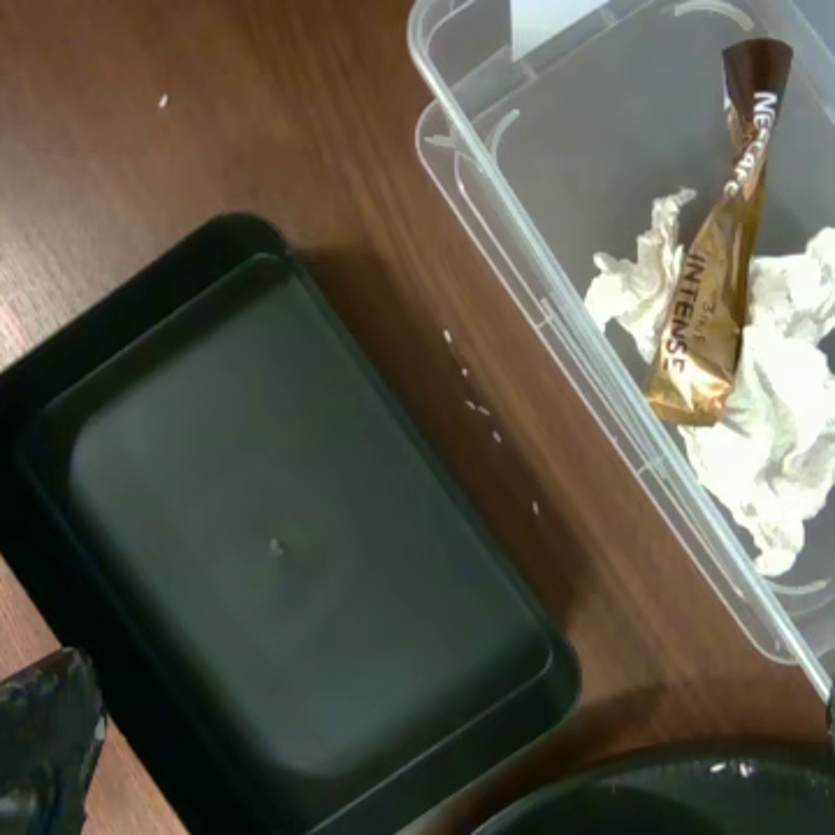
If the hand keeps moving straight where it points, how far until the fingertips are level with the brown wrapper @ <694, 369>?

About 23.8 cm.

how much do we shift the wrist sideways to center the fingers on the white tissue @ <792, 439>

Right: 14.5 cm.

After going 50 cm forward, am I still short of the black rectangular tray @ <209, 490>?

No.

Determine whether the gripper is lined up with the brown wrapper @ <694, 369> to a tolerance of 5 cm.

No.

By how much should the gripper move forward to bring its tips level with the white tissue @ <792, 439>?

About 23.1 cm.

